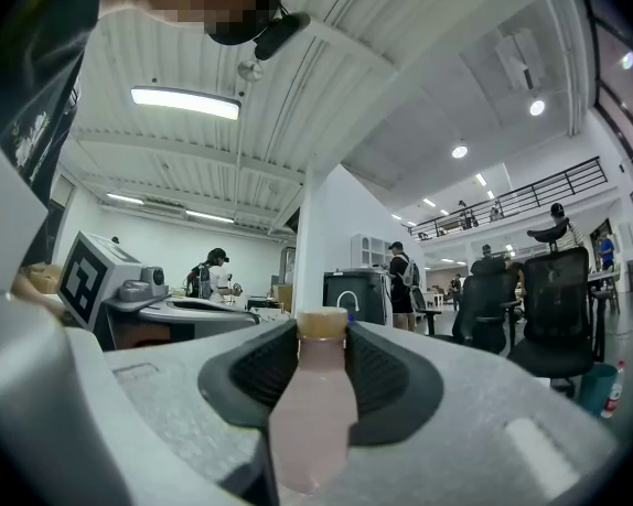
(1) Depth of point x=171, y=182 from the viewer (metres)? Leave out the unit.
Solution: 2.67
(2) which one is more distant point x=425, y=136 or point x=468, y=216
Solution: point x=468, y=216
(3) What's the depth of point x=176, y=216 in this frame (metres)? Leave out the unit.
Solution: 3.75
